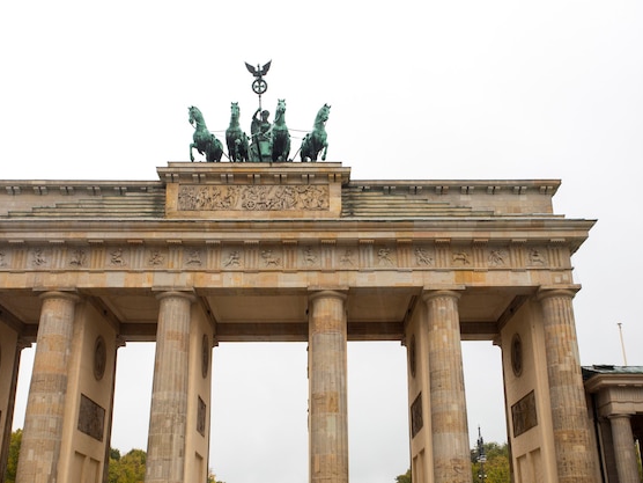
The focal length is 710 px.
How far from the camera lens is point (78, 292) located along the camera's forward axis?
27.2m

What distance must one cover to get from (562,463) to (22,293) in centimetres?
2118

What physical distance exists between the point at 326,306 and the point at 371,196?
17.3 feet

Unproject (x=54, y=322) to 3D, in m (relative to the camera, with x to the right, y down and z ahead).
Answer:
(-9.93, 3.02, 26.57)

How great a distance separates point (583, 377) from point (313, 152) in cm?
1506

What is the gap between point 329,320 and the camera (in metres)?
26.8

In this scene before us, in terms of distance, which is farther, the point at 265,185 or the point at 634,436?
the point at 634,436

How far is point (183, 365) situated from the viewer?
2647 cm

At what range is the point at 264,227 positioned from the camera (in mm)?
27207

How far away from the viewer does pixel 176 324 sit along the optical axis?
87.5 ft

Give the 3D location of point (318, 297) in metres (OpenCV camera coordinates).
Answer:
(-0.11, 2.12, 27.16)

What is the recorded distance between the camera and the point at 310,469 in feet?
82.7

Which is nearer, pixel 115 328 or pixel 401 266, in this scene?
pixel 401 266

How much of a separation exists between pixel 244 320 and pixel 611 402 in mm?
16677

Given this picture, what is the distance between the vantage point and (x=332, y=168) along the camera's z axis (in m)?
29.0

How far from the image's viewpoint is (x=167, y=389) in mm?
25804

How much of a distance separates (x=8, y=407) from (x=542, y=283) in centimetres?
2335

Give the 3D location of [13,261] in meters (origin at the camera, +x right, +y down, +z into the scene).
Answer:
(-11.83, 0.75, 27.41)

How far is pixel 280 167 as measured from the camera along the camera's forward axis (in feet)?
95.1

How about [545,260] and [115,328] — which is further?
[115,328]

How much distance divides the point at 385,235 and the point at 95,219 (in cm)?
1110
